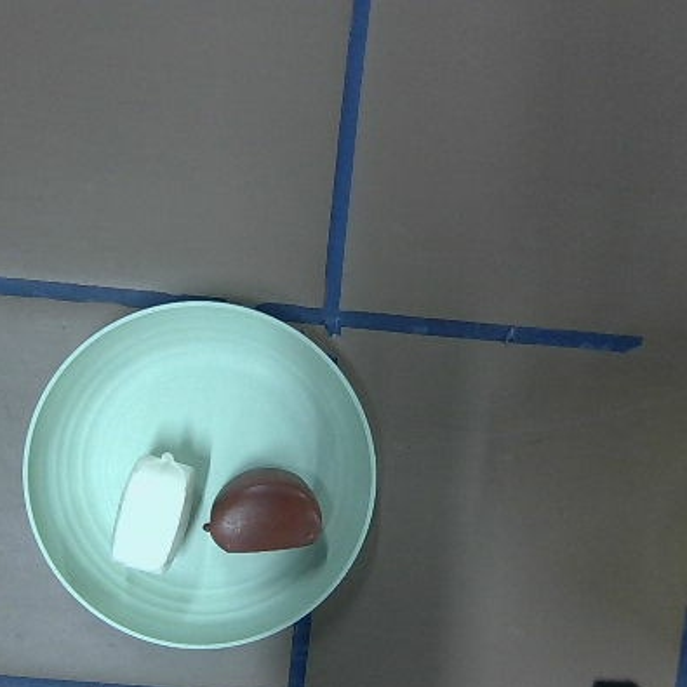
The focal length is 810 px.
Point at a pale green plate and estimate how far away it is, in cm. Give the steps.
Pixel: (214, 383)
Opposite edges: (76, 351), (323, 598)
Size in pixels = √((323 − 76)² + (598 − 351)²) = 349 px
Physical size ≈ 20.0 cm
Distance = focal length × physical size / size in pixels = 810 × 20.0 / 349 = 46.4 cm
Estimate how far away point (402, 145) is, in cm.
46.9
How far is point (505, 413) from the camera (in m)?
0.487
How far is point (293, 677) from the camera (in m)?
0.501
